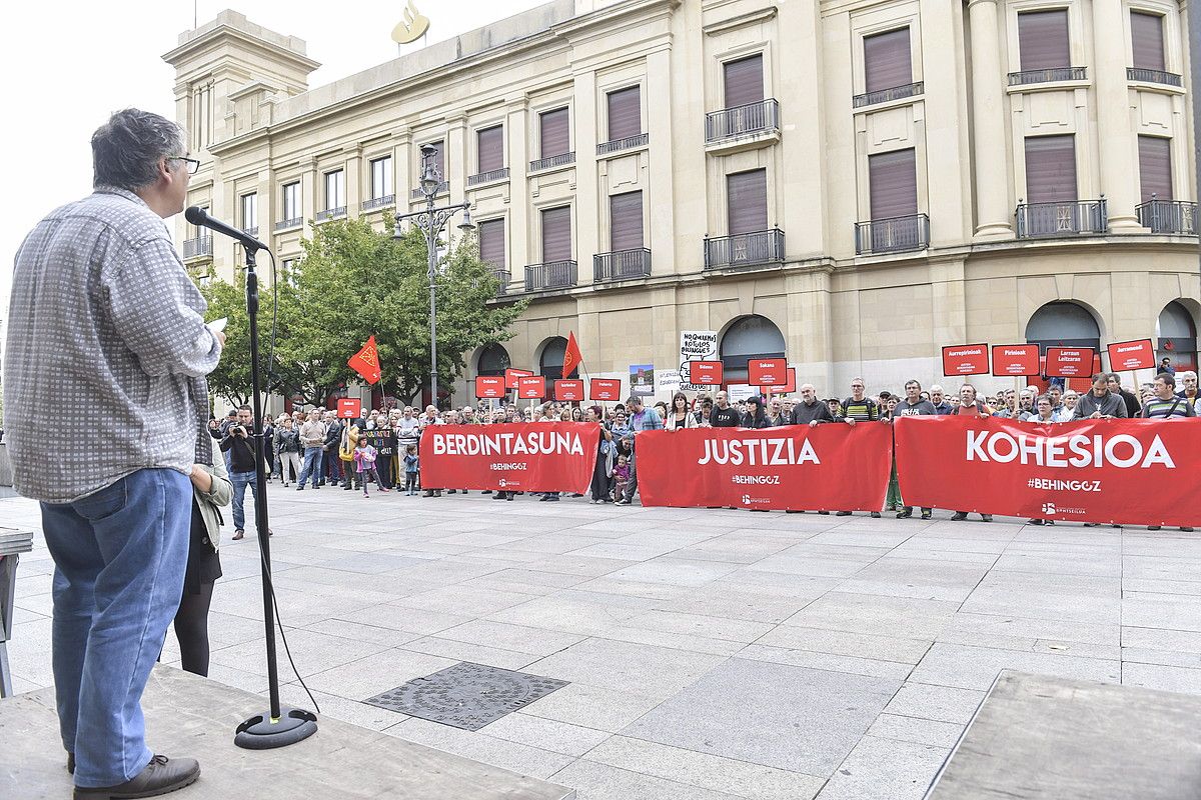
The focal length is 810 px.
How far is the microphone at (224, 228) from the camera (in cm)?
281.4
